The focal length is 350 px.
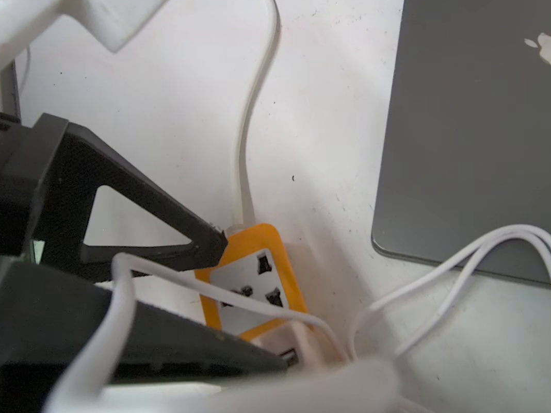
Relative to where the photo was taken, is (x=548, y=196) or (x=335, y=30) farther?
(x=335, y=30)

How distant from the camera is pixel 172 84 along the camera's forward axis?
0.286 m

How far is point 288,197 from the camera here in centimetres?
22.6

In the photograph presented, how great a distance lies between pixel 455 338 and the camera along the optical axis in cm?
17.7

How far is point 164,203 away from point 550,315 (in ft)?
0.652

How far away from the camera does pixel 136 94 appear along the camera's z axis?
28.7 cm

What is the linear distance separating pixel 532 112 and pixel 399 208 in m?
0.108

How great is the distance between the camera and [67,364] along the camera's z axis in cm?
6.7

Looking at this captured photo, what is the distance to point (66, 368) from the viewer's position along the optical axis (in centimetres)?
6.8

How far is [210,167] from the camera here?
0.246 meters

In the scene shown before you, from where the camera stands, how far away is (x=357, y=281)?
0.648 feet

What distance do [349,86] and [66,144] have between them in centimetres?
19.5

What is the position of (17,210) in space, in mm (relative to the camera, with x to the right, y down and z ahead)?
(-65, 1, 91)

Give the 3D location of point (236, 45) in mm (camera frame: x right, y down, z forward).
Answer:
(-33, -126, 294)

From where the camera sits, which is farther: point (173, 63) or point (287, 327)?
point (173, 63)

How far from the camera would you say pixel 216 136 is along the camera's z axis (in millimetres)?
257

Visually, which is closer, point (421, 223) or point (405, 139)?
point (421, 223)

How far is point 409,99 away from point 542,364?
162 millimetres

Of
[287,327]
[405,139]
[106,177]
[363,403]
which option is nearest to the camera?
[363,403]

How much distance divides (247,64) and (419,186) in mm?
165

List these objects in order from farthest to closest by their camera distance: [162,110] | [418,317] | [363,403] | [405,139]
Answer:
[162,110]
[405,139]
[418,317]
[363,403]

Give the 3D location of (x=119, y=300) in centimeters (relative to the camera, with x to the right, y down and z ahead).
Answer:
(-3.5, 2.0, 8.1)

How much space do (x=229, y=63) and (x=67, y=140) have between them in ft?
0.611
